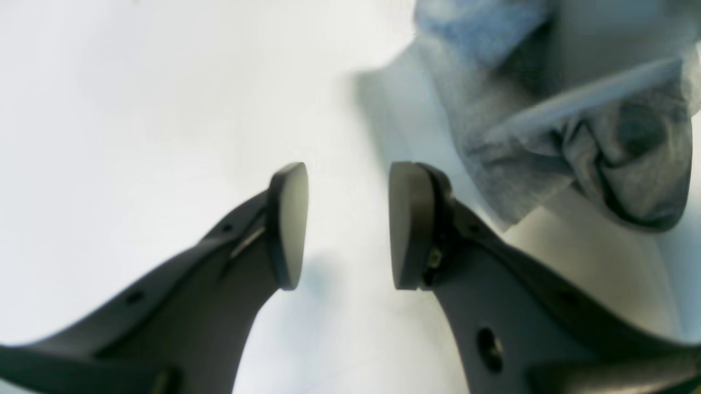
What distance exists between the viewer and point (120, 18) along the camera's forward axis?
0.174 m

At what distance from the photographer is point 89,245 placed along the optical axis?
14.4 cm

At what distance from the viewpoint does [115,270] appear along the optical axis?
5.63 inches

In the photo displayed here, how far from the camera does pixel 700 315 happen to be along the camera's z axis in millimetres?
166

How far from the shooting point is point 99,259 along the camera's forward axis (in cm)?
14.3

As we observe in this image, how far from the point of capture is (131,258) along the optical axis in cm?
14.5
